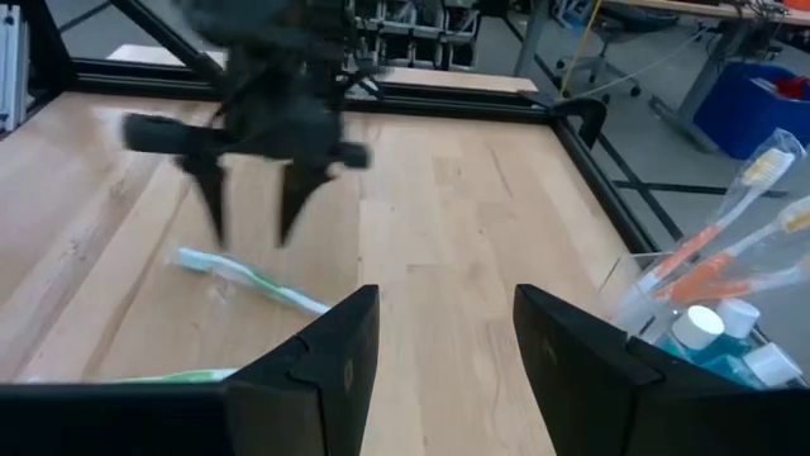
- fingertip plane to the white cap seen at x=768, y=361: 0.12 m
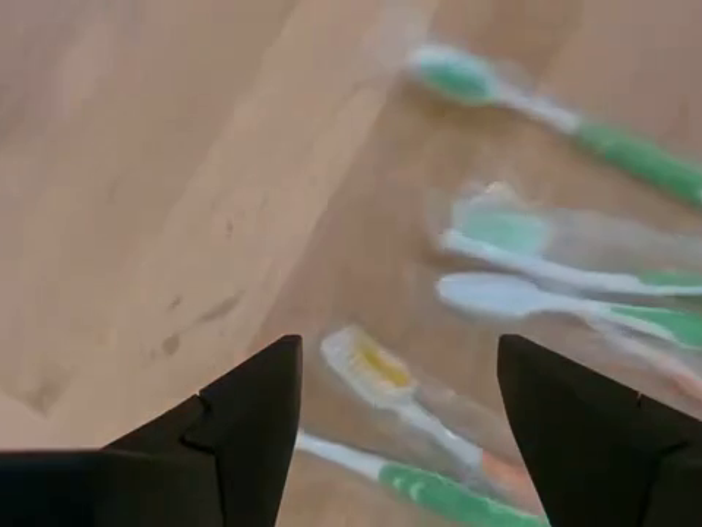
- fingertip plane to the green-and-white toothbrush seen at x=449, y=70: 0.09 m
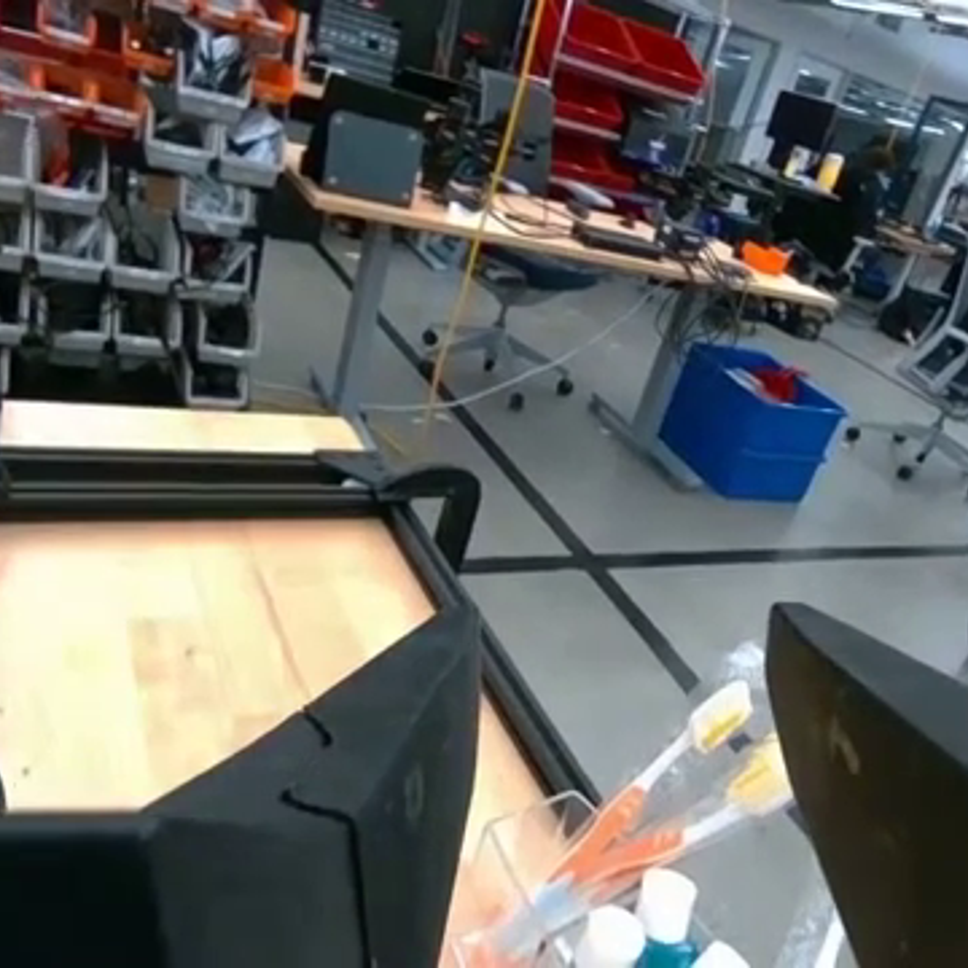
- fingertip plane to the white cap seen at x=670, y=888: 0.18 m
